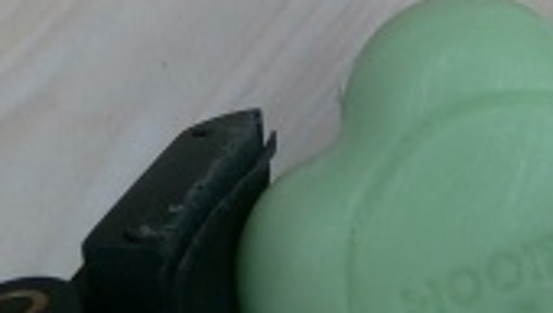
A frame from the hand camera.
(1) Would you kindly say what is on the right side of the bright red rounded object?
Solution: The rounded object is green, not red.
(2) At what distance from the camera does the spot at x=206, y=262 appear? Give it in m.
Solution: 0.080 meters
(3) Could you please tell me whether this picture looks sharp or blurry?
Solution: Rather blurry.
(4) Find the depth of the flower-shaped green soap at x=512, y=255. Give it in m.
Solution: 0.072 meters
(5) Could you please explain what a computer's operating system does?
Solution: It manages the computer's hardware and lets other programs run on it.
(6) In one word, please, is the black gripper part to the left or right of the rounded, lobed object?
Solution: Left
